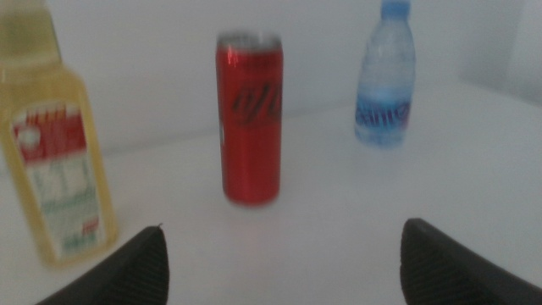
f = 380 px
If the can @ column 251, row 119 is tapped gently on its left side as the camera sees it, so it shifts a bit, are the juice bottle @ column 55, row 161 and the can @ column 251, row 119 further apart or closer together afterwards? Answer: Further apart
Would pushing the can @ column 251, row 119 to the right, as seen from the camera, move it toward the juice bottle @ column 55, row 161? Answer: No
